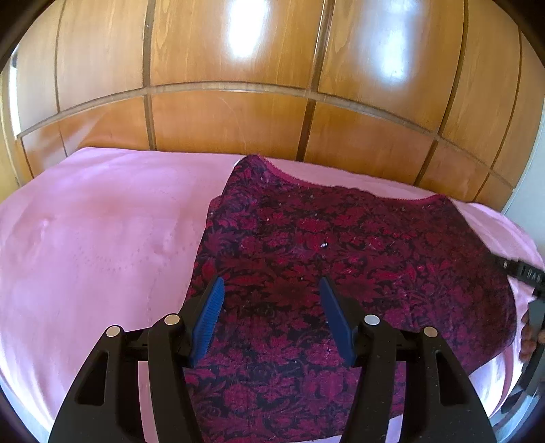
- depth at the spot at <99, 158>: 36.9 centimetres
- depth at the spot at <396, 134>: 44.5 centimetres
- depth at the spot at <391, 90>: 36.7 centimetres
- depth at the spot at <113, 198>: 26.7 centimetres
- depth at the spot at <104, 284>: 16.8 centimetres
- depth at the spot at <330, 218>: 18.9 centimetres
